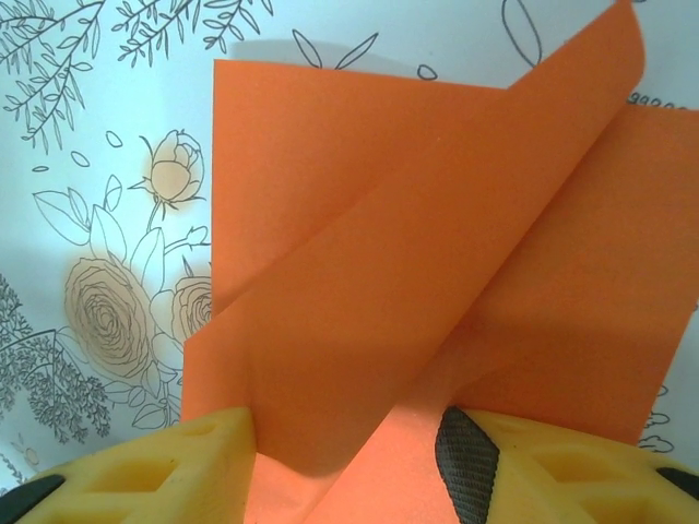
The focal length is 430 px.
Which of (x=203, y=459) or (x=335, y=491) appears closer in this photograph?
(x=203, y=459)

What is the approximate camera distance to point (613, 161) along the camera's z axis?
67 mm

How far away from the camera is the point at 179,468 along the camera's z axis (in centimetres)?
6.5

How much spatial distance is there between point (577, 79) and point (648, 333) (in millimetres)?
44

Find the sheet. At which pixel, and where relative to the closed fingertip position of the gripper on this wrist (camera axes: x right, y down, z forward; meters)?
(437,307), offset (0.014, -0.027, -0.014)

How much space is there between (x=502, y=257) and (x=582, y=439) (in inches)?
1.33

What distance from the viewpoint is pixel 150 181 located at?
109 millimetres

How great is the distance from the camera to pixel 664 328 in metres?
0.07

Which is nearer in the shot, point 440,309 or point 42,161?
point 440,309

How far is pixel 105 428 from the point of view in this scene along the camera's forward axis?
0.14m

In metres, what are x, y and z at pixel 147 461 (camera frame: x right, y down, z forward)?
(-0.034, 0.033, 0.069)

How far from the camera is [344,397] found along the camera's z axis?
8.9cm

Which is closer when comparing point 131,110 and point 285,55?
point 285,55

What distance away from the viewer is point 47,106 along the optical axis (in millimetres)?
119

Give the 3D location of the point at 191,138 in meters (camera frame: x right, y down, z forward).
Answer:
(-0.038, -0.029, 0.101)

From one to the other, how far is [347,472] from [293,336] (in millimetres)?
39

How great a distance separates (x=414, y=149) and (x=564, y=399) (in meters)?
0.05

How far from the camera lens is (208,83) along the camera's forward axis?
0.313ft
